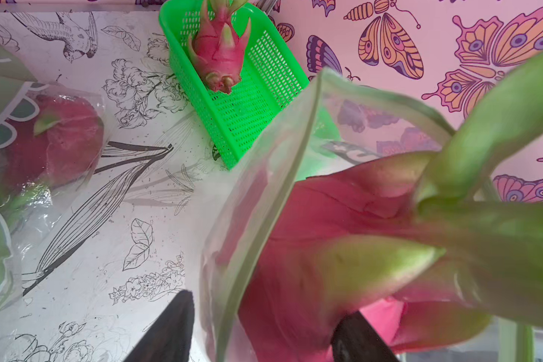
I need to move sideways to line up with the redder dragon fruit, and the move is 0.08 metres left.
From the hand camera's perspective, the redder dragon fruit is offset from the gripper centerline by 0.06 metres up.
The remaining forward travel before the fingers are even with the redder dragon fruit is 0.42 metres.
